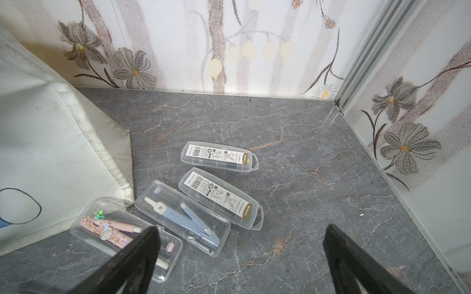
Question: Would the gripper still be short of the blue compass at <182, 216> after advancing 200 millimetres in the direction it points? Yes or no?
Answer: no

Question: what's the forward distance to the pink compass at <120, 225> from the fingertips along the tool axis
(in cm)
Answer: That'd be 8.8 centimetres.

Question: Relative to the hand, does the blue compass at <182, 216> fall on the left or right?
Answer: Confirmed: left.

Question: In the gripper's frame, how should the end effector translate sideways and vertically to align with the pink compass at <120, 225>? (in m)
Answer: It's 0.160 metres left and 0.104 metres down in the gripper's frame.

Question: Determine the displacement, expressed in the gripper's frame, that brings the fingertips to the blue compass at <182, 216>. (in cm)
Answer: In the end effector's own frame, reaching the blue compass at <182, 216> takes a move of 8.5 centimetres left, 11.2 centimetres down and 11.0 centimetres forward.

